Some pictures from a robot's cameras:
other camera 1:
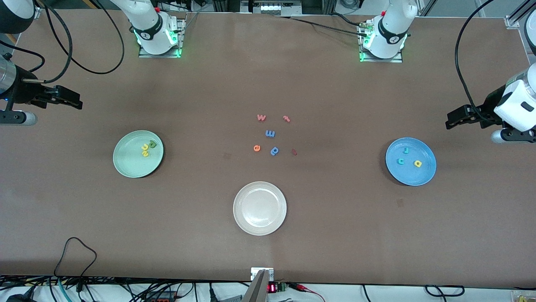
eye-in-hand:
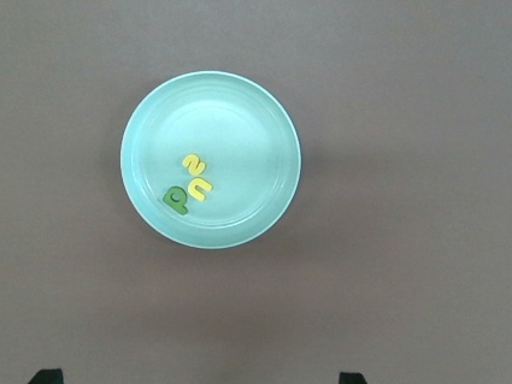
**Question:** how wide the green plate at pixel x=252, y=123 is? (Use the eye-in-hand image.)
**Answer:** around 197mm

